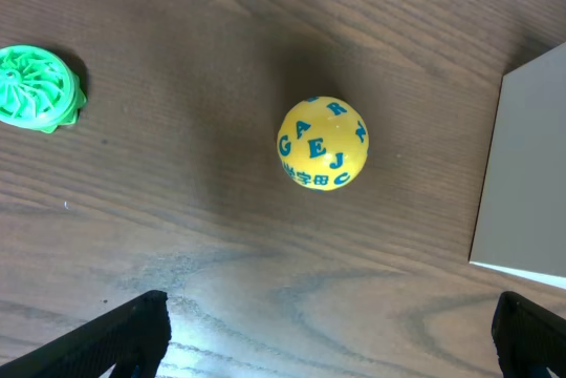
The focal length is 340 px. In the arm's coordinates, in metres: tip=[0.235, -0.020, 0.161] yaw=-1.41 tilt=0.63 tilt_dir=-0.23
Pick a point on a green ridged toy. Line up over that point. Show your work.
Green ridged toy: at (36, 96)
Going straight down, the gripper lands at: (264, 259)
Gap right in the picture ≈ -0.147 m
Gap up in the picture ≈ 0.105 m
Picture right, in the arm's axes = (cos(yaw), sin(yaw)) = (cos(-1.41), sin(-1.41)) = (0.160, -0.987)
Picture up, in the arm's axes = (-sin(yaw), cos(yaw)) = (0.987, 0.160)
Move = gap right × picture right + gap up × picture up = -0.147 × (0.160, -0.987) + 0.105 × (0.987, 0.160) = (0.080, 0.162) m
Target = tip + move = (0.235, -0.020) + (0.080, 0.162) = (0.315, 0.142) m
Length of the move = √(0.080² + 0.162²) = 0.181 m
Lined up already (within 0.02 m)? 0.181 ≥ 0.02, so no
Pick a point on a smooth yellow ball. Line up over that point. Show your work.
Smooth yellow ball: at (322, 135)
Going straight down, the gripper lands at: (264, 259)
Gap right in the picture ≈ 0.027 m
Gap up in the picture ≈ 0.082 m
Picture right, in the arm's axes = (cos(yaw), sin(yaw)) = (cos(-1.41), sin(-1.41)) = (0.160, -0.987)
Picture up, in the arm's axes = (-sin(yaw), cos(yaw)) = (0.987, 0.160)
Move = gap right × picture right + gap up × picture up = 0.027 × (0.160, -0.987) + 0.082 × (0.987, 0.160) = (0.085, -0.014) m
Target = tip + move = (0.235, -0.020) + (0.085, -0.014) = (0.320, -0.034) m
Length of the move = √(0.085² + (-0.014)²) = 0.086 m
Lined up already (within 0.02 m)? 0.086 ≥ 0.02, so no
